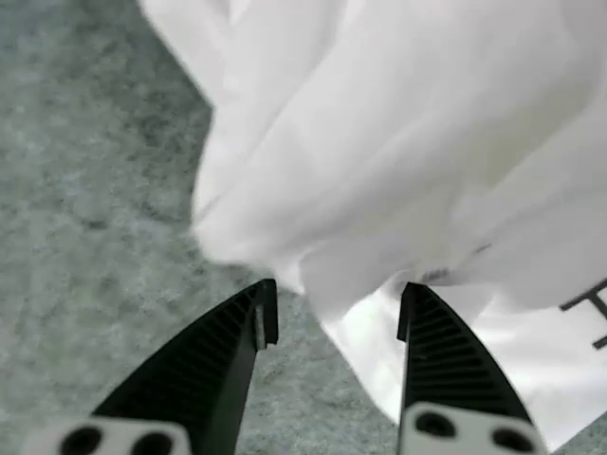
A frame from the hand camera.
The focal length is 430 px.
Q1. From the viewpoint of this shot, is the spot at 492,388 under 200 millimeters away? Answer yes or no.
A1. yes

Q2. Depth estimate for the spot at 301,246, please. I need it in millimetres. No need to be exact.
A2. around 143 millimeters

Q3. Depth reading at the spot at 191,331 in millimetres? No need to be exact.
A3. around 106 millimeters

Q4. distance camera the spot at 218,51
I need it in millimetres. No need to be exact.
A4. around 120 millimeters

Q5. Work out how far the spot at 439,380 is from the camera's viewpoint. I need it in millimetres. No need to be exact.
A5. around 87 millimeters

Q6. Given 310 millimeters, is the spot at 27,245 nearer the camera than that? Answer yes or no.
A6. yes

